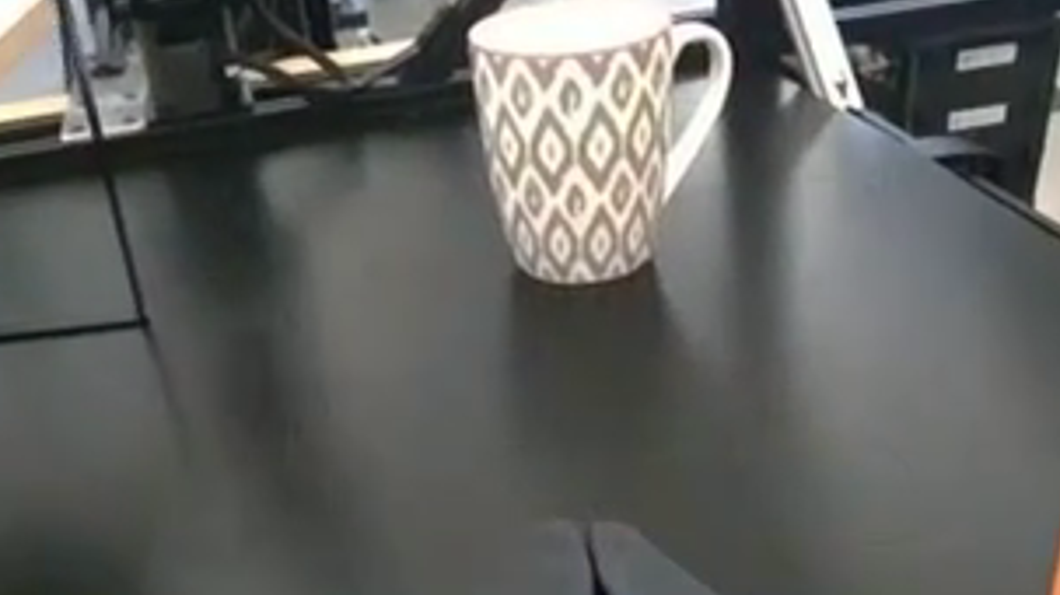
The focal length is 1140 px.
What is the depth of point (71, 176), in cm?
66.5
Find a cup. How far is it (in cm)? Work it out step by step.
Location: (592, 159)
Endpoints: (595, 6), (625, 274)
Apparent size = sqrt((625 - 595)^2 + (274 - 6)^2) = 270 px
True size: about 11.3 cm
Depth = focal length * true size / apparent size = 1140 * 11.3 / 270 = 47.7 cm
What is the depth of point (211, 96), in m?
0.700
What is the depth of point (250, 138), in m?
0.689
